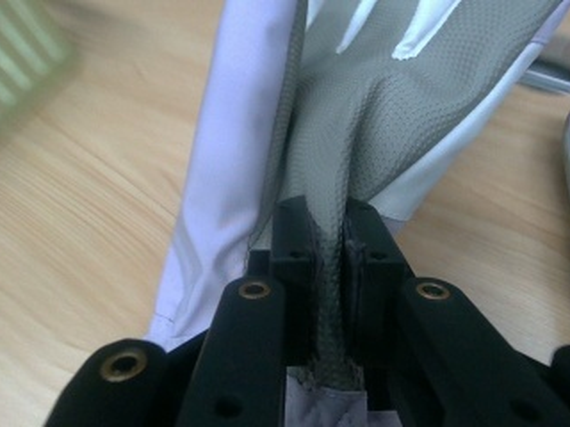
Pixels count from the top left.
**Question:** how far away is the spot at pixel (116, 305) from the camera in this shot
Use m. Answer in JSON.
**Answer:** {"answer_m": 0.189}

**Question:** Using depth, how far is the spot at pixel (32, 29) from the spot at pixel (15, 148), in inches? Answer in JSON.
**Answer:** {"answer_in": 3.1}

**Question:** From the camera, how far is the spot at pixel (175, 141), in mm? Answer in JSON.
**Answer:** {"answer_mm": 235}

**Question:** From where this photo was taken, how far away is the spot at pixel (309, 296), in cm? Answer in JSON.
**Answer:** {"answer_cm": 7.8}

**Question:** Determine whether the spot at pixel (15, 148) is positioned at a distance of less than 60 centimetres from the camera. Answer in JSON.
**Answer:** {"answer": true}

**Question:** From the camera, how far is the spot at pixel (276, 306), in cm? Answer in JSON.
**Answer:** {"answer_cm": 6.6}

